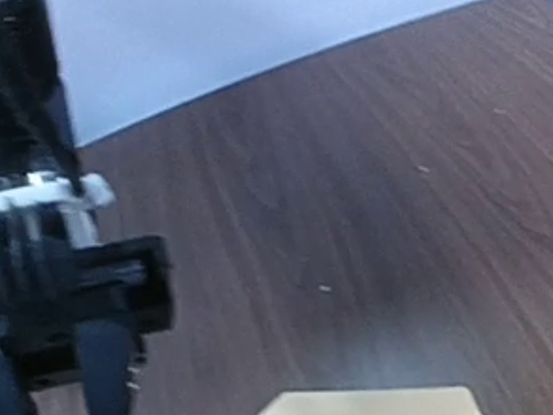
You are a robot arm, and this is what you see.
| viewer distance to the spot at column 397, row 129 | 24.3 inches. |
| depth difference (the spot at column 419, row 125 farther than the spot at column 208, row 302) | 3.8 inches. |
| camera range to the spot at column 548, row 36 | 26.7 inches. |
| deeper object, the spot at column 223, row 112 vs the spot at column 350, row 278 | The spot at column 223, row 112. |
| depth of the spot at column 142, row 166 | 27.3 inches. |
